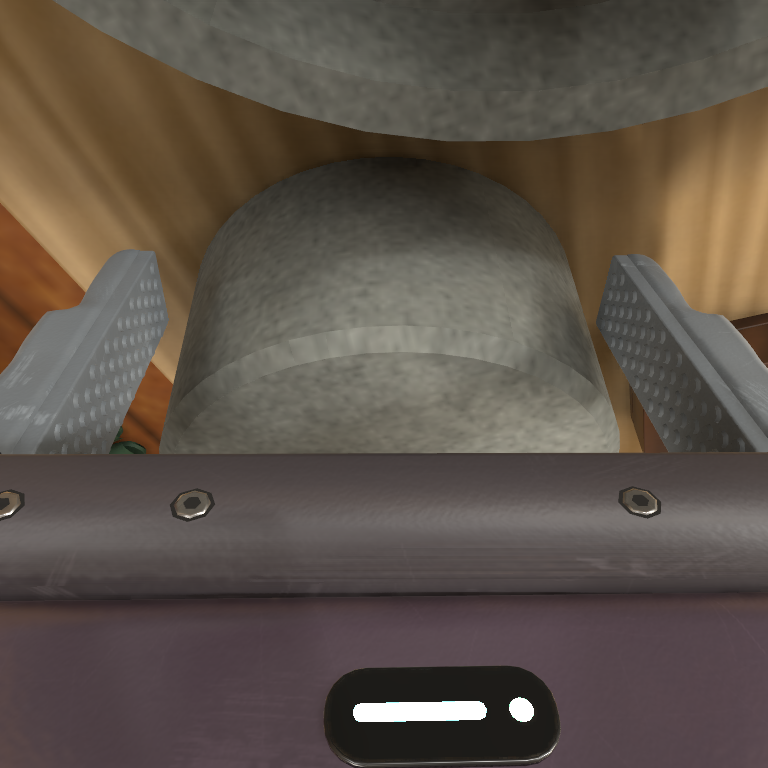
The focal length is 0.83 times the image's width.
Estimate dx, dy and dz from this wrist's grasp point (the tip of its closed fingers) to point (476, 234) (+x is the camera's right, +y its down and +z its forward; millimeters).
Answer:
(23, -14, 1)

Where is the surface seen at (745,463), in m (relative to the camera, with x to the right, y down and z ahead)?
(0.044, 0.010, 0.079)

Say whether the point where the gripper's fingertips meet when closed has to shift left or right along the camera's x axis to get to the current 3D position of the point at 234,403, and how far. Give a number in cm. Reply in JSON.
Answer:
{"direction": "left", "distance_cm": 3.6}

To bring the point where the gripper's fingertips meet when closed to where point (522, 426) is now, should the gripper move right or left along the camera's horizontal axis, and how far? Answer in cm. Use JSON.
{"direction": "right", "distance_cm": 3.4}

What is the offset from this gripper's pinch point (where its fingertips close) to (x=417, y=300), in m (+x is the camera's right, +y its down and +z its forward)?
(0.007, 0.006, -0.019)

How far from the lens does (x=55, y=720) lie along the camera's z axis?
52 mm

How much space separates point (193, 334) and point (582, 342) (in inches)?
4.02

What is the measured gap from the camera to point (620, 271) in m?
0.153

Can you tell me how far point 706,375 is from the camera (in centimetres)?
11.7

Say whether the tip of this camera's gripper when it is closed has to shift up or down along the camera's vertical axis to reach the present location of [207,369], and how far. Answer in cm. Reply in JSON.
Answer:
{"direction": "down", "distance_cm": 2.1}

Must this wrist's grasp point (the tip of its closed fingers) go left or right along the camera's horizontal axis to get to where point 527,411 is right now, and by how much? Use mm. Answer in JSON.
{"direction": "right", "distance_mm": 34}

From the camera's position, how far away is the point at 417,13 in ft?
0.399

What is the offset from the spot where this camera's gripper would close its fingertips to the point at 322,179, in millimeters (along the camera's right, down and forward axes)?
(-17, -31, 13)

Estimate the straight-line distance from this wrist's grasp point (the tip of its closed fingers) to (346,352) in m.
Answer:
0.030

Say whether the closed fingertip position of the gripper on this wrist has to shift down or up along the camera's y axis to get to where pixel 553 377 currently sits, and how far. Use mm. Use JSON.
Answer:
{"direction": "down", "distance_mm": 23}

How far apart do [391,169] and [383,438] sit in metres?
0.072

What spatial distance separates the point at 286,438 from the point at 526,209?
95 millimetres

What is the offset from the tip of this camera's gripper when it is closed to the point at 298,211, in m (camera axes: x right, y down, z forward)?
(-0.023, -0.021, 0.007)

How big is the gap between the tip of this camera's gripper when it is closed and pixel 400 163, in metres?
0.039

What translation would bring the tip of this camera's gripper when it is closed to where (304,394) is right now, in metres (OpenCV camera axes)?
(-0.019, 0.027, -0.013)
